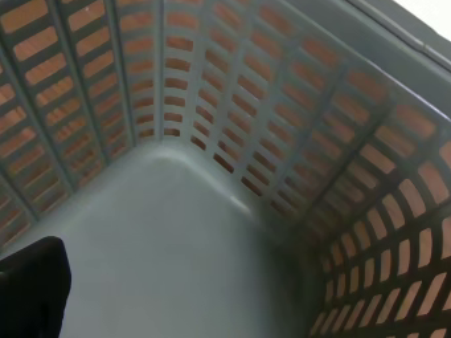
The grey basket at 132,69: nearer than 40 centimetres to the end effector's fingertips? True or false?
True.
